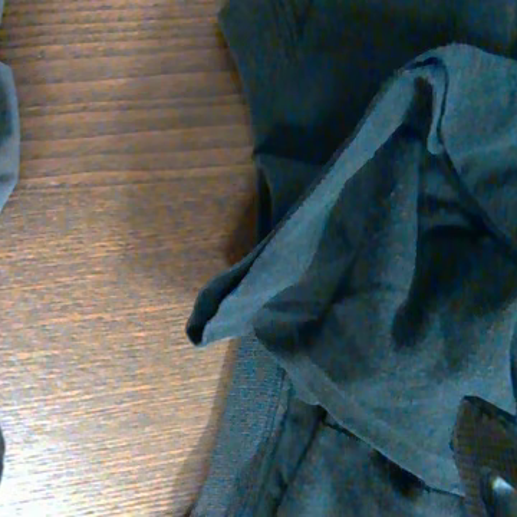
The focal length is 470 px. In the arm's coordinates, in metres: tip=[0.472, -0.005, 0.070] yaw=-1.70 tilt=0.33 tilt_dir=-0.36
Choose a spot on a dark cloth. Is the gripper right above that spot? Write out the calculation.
Dark cloth: at (464, 270)
Where the gripper would land: (214, 336)
Offset right in the picture: about 0.087 m
Offset up in the picture: about 0.022 m
Picture right, in the arm's axes = (cos(yaw), sin(yaw)) = (cos(-1.70), sin(-1.70)) = (-0.129, -0.992)
Picture up, in the arm's axes = (-sin(yaw), cos(yaw)) = (0.992, -0.129)
Move = offset right * picture right + offset up * picture up = 0.087 * (-0.129, -0.992) + 0.022 * (0.992, -0.129) = (0.011, -0.089) m
Target = tip + move = (0.472, -0.005) + (0.011, -0.089) = (0.483, -0.094) m
Length of the move = sqrt(0.011^2 + (-0.089)^2) = 0.090 m
Lined up (within 0.02 m)? 0.090 >= 0.02, so no
